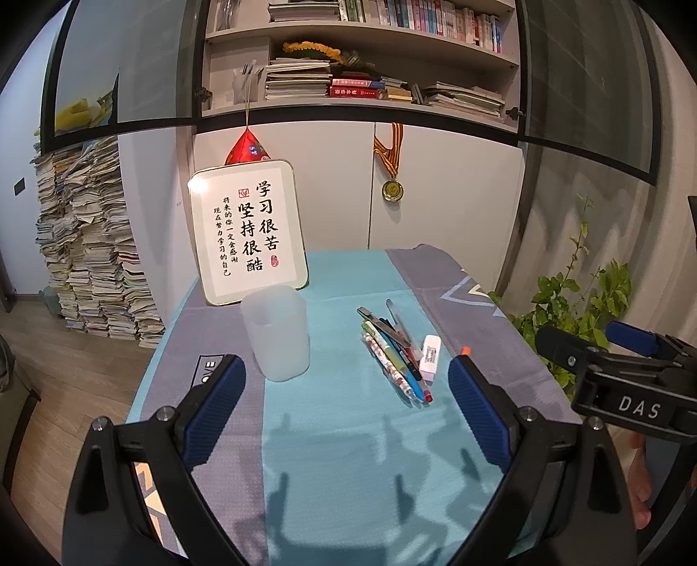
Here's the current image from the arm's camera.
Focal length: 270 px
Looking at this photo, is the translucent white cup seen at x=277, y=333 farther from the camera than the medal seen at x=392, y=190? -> nope
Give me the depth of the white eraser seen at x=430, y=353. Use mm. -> It's about 336 millimetres away.
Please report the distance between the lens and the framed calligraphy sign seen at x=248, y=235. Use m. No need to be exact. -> 0.44 metres from the camera.
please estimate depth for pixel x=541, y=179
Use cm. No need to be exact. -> It's roughly 72 centimetres from the lens.
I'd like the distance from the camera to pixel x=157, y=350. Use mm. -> About 322 millimetres from the camera.
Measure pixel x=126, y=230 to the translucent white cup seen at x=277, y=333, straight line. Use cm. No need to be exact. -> Best guess: 90 centimetres.
